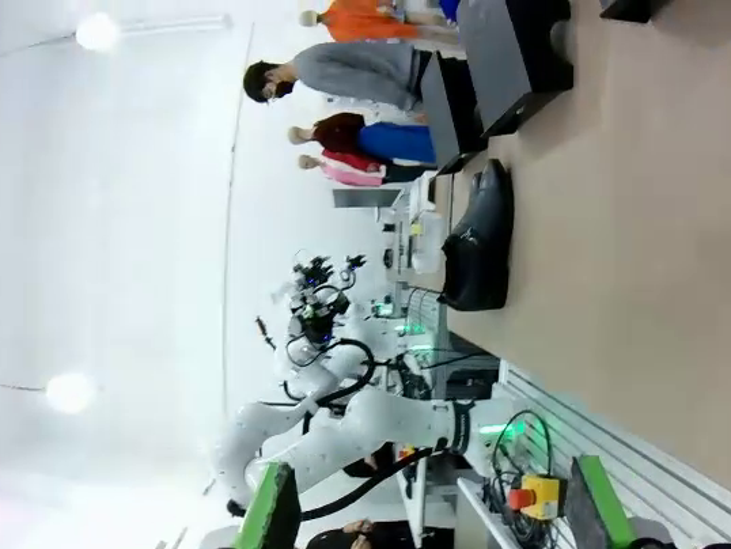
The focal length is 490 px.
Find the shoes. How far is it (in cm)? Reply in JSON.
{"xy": [481, 245], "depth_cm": 80.5}
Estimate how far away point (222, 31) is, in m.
4.927
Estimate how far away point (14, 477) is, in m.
3.765
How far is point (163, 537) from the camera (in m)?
3.359
